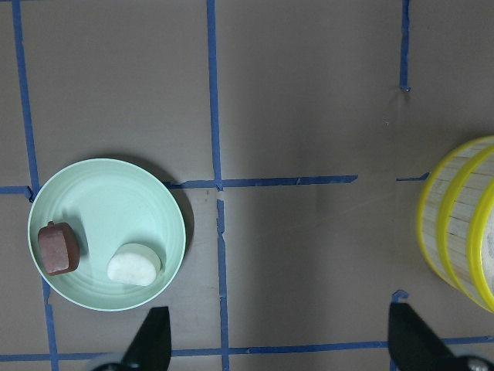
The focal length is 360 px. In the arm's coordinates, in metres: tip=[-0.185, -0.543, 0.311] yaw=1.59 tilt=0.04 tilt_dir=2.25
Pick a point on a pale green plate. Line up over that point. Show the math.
Pale green plate: at (113, 204)
Going straight down, the gripper lands at: (253, 208)
Gap right in the picture ≈ -0.184 m
Gap up in the picture ≈ 0.010 m
Picture right, in the arm's axes = (cos(yaw), sin(yaw)) = (cos(1.59), sin(1.59)) = (-0.019, 1.000)
Picture up, in the arm's axes = (-sin(yaw), cos(yaw)) = (-1.000, -0.019)
Move = gap right × picture right + gap up × picture up = -0.184 × (-0.019, 1.000) + 0.010 × (-1.000, -0.019) = (-0.007, -0.184) m
New position = tip + move = (-0.185, -0.543) + (-0.007, -0.184) = (-0.192, -0.727) m
Distance to move = √((-0.007)² + (-0.184)²) = 0.184 m
Lined up before the move (within 0.02 m)? 0.184 ≥ 0.02, so no
